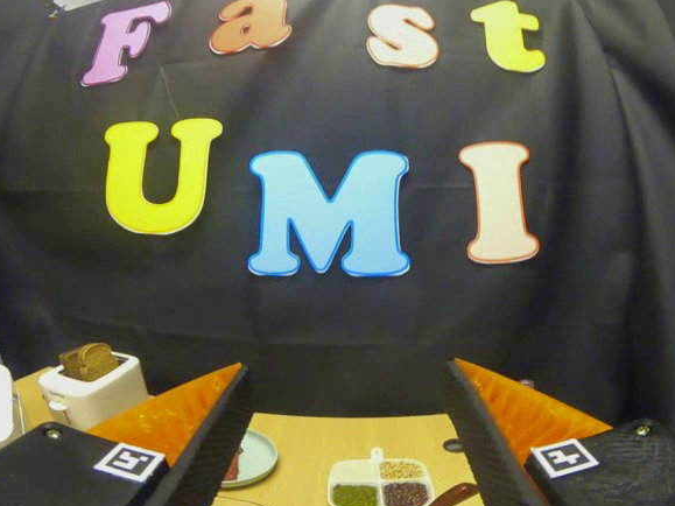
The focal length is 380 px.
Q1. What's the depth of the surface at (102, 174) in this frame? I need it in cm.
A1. Somewhere near 81.6 cm.

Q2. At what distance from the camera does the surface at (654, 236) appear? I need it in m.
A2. The camera is 0.535 m from the surface at (654, 236).

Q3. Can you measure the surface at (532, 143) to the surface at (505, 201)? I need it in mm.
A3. About 173 mm.

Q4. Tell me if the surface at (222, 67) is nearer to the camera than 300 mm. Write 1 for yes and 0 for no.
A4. 0

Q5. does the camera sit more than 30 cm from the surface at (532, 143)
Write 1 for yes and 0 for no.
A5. 1

